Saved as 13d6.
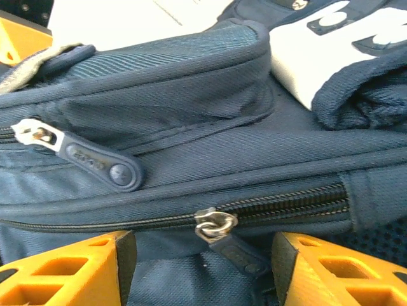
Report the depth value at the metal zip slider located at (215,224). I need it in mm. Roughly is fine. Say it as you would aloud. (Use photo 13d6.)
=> eighty-two millimetres
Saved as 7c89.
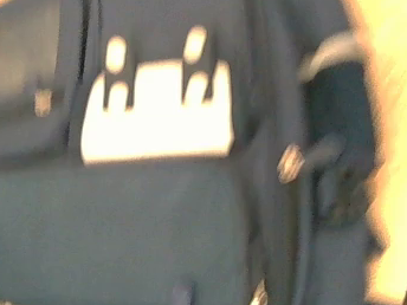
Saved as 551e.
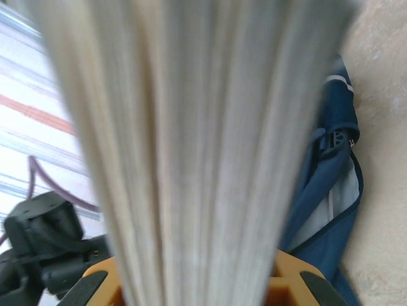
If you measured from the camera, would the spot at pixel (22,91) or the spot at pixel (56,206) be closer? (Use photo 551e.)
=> the spot at pixel (56,206)
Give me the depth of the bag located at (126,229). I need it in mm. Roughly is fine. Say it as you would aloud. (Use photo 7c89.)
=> three hundred three millimetres
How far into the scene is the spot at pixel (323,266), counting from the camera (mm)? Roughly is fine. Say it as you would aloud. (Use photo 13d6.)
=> seventy millimetres
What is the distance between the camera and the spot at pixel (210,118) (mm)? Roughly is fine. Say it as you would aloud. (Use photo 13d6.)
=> eighty-eight millimetres
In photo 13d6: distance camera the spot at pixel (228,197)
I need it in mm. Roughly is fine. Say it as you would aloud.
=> eighty-three millimetres
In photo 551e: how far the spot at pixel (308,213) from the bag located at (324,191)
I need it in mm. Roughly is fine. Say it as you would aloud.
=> thirty-four millimetres
